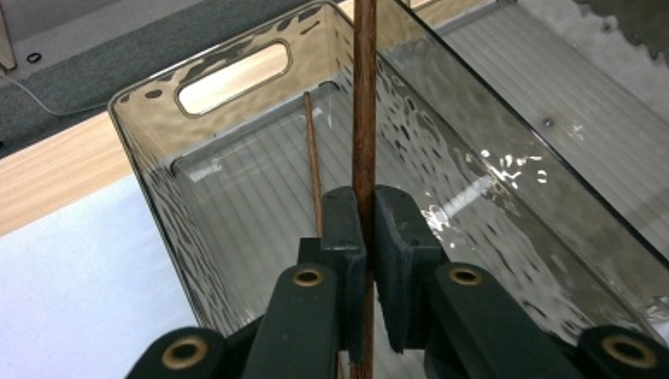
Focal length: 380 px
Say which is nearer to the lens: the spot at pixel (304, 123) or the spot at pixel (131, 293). spot at pixel (131, 293)
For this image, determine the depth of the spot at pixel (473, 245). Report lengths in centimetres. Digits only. 24
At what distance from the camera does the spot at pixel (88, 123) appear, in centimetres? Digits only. 34
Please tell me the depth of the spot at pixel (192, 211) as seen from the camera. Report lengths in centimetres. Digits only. 27
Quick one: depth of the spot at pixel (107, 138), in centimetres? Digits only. 33
